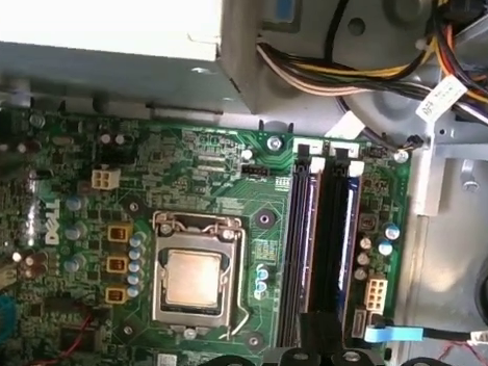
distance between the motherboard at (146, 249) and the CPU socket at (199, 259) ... 3.1 centimeters
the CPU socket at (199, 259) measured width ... 4.9 centimeters
